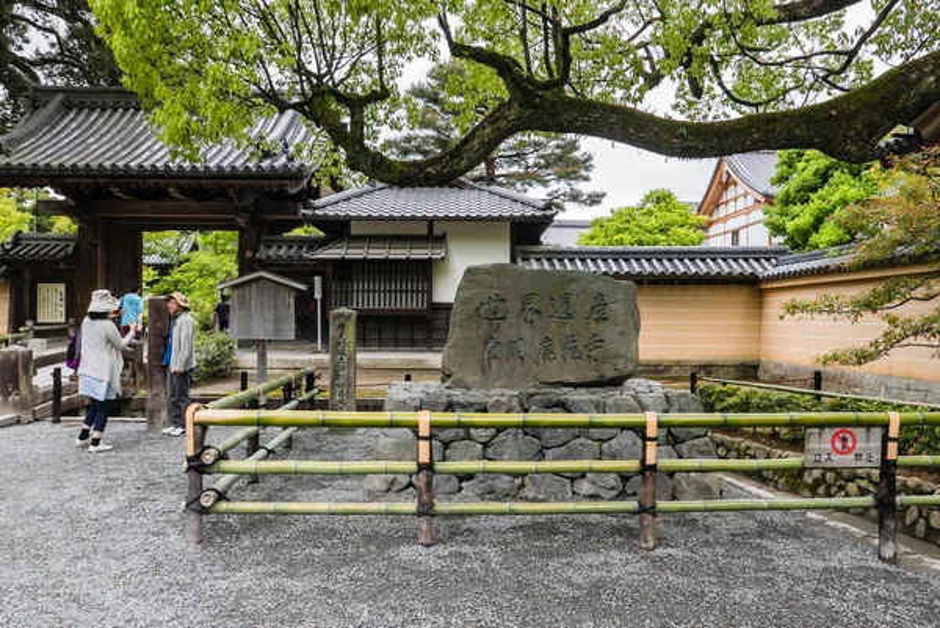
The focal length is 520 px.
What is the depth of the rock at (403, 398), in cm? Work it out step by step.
Edges: (385, 397), (423, 397)
Real size ≈ 36.1 cm
Size in the image = 423 - 385 = 38 px
Distance from the camera = focal length × real size / size in the image = 520 × 36.1 / 38 = 494.0 cm
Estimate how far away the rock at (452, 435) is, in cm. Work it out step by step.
Edges: (433, 436), (467, 435)
Real size ≈ 32.5 cm
Size in the image = √((467 - 433)² + (436 - 435)²) = 34 px
Distance from the camera = focal length × real size / size in the image = 520 × 32.5 / 34 = 497.1 cm
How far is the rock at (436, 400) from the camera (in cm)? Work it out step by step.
Edges: (420, 400), (448, 400)
Real size ≈ 26.5 cm
Size in the image = 448 - 420 = 28 px
Distance from the camera = focal length × real size / size in the image = 520 × 26.5 / 28 = 492.1 cm
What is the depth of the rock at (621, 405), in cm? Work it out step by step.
Edges: (605, 410), (642, 410)
Real size ≈ 35.4 cm
Size in the image = 642 - 605 = 37 px
Distance from the camera = focal length × real size / size in the image = 520 × 35.4 / 37 = 497.5 cm
